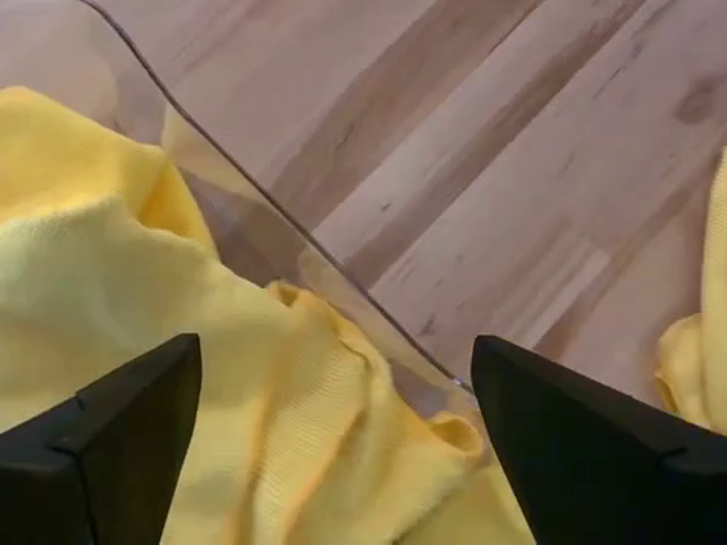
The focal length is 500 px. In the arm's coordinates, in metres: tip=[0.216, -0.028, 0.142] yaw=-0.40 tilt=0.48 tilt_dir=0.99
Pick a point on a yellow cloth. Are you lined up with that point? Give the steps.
Yellow cloth: pixel (720, 347)
Spot straight below the gripper: (301, 349)
Offset right in the picture ≈ 0.226 m
Offset up in the picture ≈ -0.002 m
Picture right, in the arm's axes = (cos(yaw), sin(yaw)) = (cos(-0.40), sin(-0.40)) = (0.921, -0.389)
Picture up, in the arm's axes = (-sin(yaw), cos(yaw)) = (0.389, 0.921)
Move = offset right * picture right + offset up * picture up = 0.226 * (0.921, -0.389) + (-0.002) * (0.389, 0.921) = (0.207, -0.090) m
Target = tip + move = (0.216, -0.028) + (0.207, -0.090) = (0.423, -0.118) m
Length of the move = sqrt(0.207^2 + (-0.090)^2) = 0.226 m
Lined up (within 0.02 m)? 0.226 >= 0.02, so no
